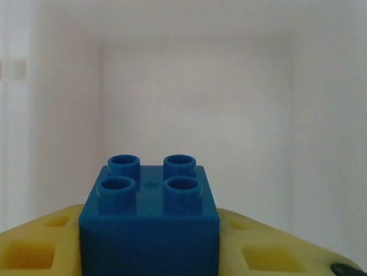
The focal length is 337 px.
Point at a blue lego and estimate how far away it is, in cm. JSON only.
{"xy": [150, 229], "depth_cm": 7.1}
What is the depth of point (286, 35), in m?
0.166
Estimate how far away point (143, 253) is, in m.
0.072
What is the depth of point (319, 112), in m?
0.132
